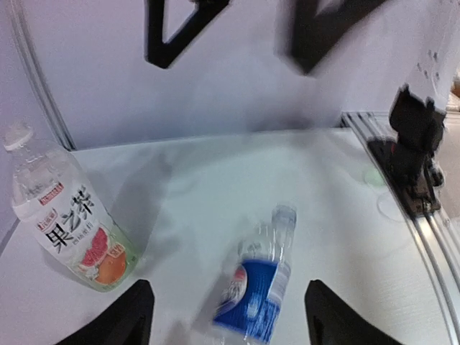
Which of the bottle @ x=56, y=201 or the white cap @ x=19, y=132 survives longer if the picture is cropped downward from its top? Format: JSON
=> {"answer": "the bottle"}
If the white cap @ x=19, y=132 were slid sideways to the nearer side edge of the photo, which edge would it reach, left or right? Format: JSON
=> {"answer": "left"}
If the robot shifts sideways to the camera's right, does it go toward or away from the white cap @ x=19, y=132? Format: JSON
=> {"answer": "away from"}
